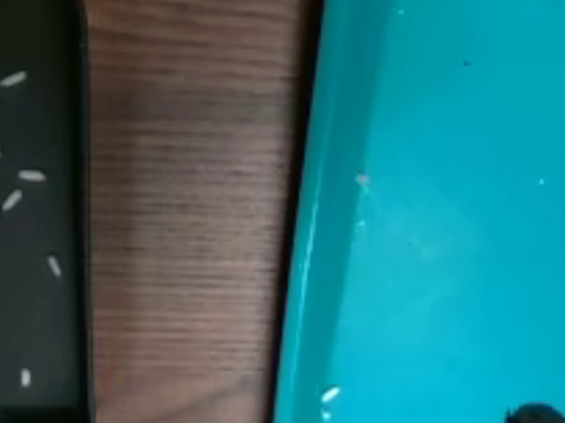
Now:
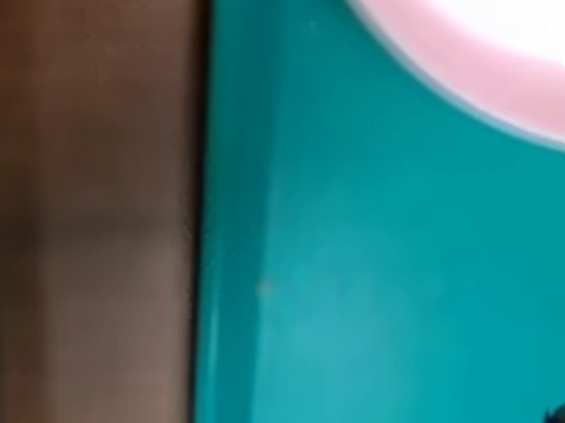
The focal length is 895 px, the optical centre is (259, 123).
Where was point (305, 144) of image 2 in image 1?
[423, 26]
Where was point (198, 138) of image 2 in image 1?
[310, 15]
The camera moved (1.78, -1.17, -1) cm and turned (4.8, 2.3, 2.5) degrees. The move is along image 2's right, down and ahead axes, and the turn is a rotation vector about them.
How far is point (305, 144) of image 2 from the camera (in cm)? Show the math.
In image 1: (423, 26)
Lens distortion: small
Without the rotation = (423, 26) rotated by (-4.8, -2.3, -2.5) degrees = (383, 96)
Parallax in x = 383 - 305 = 78 px
Pixels from centre = 383 - 259 = 124 px
Depth = (focal length * move right - pixels from centre * move ahead) / parallax = (895 * 1.78 - 124 * (-1)) / 78 = (1593.1 - (-124)) / 78 = 1717.1 / 78 = 22.0 cm
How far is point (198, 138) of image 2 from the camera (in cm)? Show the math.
In image 1: (310, 15)
Lens distortion: small
Without the rotation = (310, 15) rotated by (-4.8, -2.3, -2.5) degrees = (271, 89)
Parallax in x = 271 - 198 = 73 px
Pixels from centre = 271 - 259 = 12 px
Depth = (focal length * move right - pixels from centre * move ahead) / parallax = (895 * 1.78 - 12 * (-1)) / 73 = (1593.1 - (-12)) / 73 = 1605.1 / 73 = 22.0 cm
